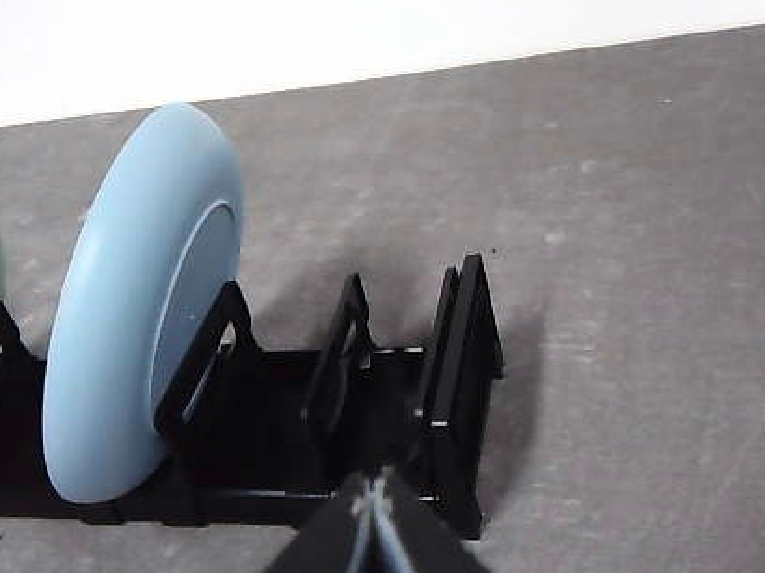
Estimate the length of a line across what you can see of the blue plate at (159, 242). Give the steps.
Real size ≈ 17.9 cm
Edge pixels: (61, 495), (211, 120)
Apparent size = √((211 - 61)² + (495 - 120)²) = 404 px
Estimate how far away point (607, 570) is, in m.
0.360
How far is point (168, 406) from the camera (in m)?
0.394
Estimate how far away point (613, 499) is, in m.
0.385
